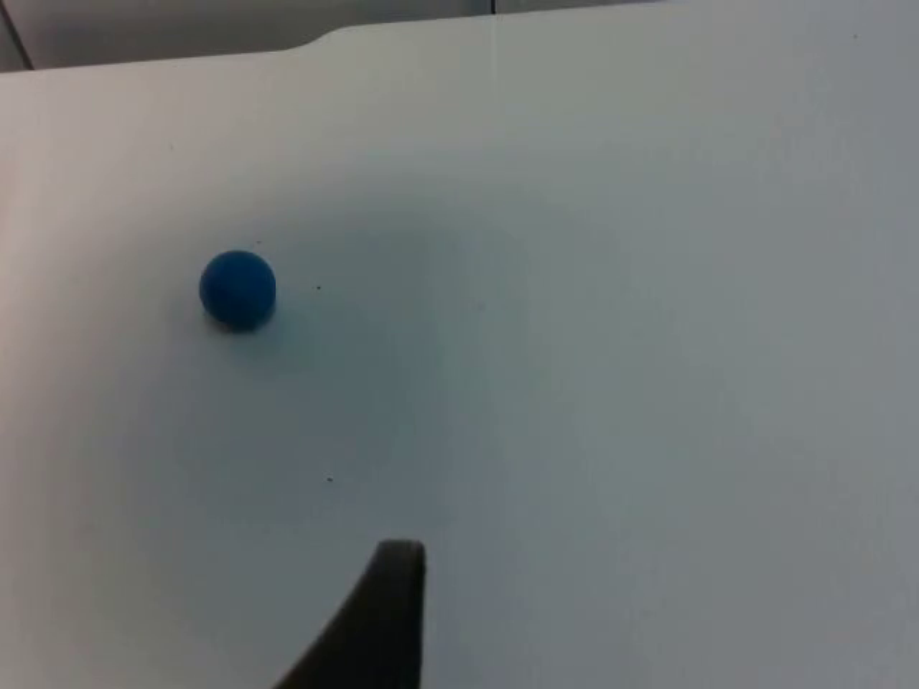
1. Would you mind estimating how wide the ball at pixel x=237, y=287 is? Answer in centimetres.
4.2 centimetres, roughly.
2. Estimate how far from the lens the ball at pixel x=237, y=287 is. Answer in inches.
It's roughly 19.1 inches from the lens.
